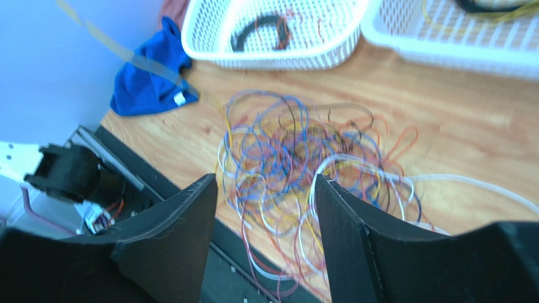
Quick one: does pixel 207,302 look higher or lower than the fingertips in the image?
lower
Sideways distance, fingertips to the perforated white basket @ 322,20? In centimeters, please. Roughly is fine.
10 cm right
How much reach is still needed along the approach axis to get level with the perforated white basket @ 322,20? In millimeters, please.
412 mm
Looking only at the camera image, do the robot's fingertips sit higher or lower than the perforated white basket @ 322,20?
lower
